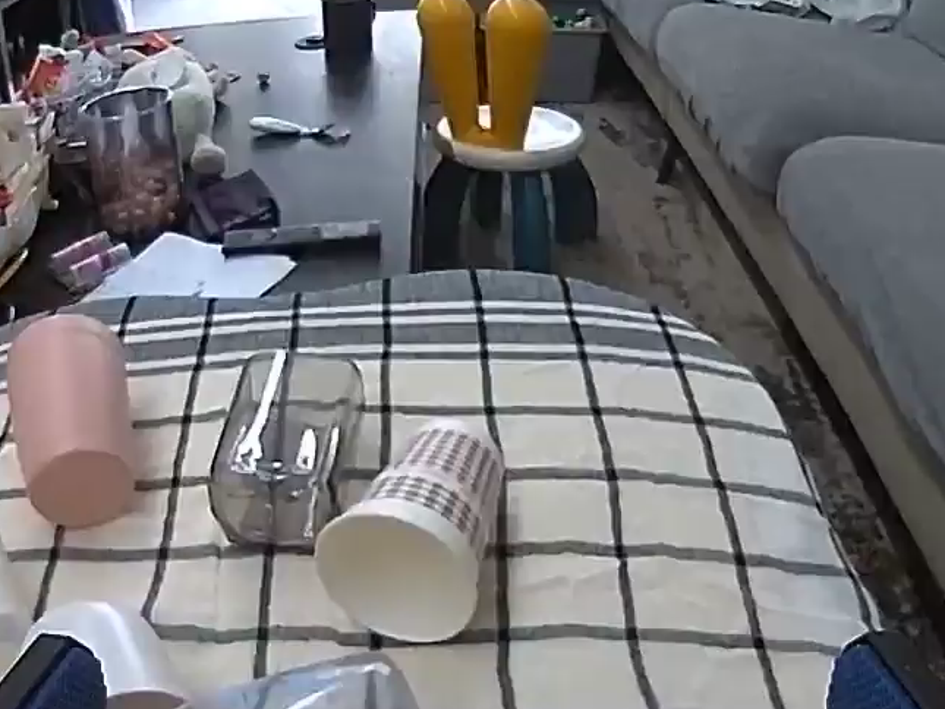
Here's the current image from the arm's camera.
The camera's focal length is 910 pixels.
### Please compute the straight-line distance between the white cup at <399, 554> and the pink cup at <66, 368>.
Looks like 0.219 metres.

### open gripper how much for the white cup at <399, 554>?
The white cup at <399, 554>: about 0.063 metres.

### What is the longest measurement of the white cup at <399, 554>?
About 0.101 metres, I think.

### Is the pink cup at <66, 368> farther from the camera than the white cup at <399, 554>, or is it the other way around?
The pink cup lies farther out.

